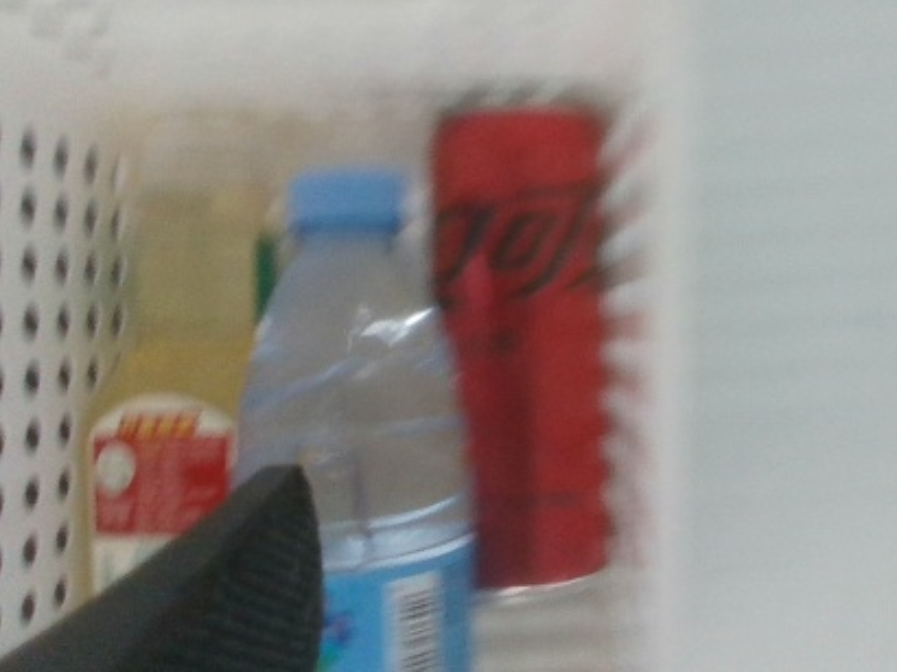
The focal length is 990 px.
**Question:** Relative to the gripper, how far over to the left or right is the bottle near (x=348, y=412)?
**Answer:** 6.3 cm left.

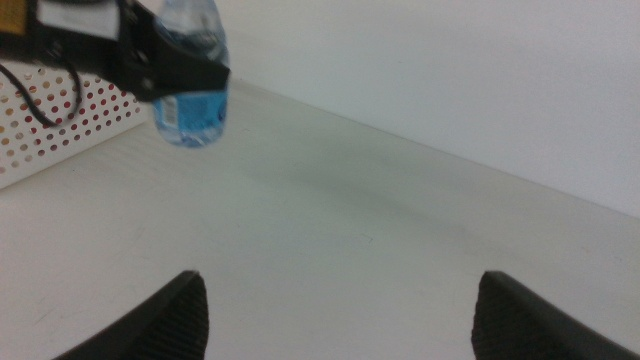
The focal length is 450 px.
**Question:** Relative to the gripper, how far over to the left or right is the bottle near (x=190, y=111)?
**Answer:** 10.7 cm left.

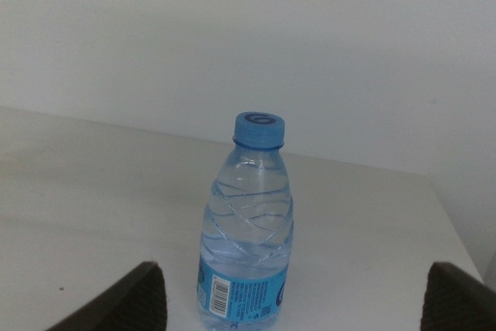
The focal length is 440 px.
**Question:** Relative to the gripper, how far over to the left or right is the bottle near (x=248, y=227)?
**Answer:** 2.4 cm left.

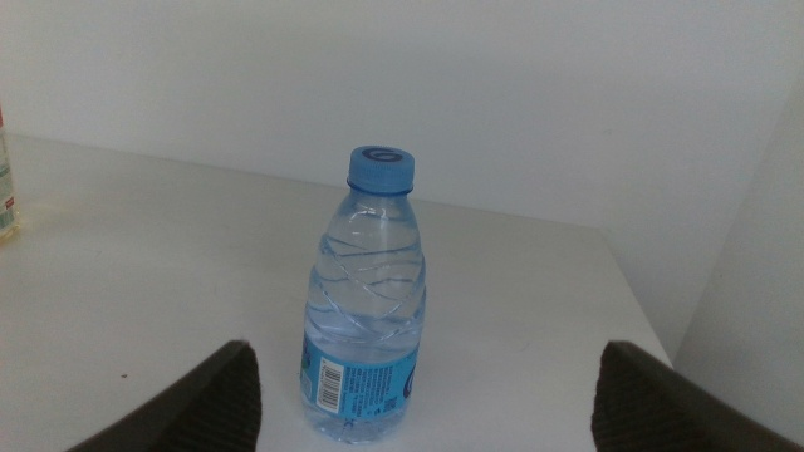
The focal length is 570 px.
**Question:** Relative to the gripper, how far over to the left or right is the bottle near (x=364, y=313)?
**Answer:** 2.5 cm left.

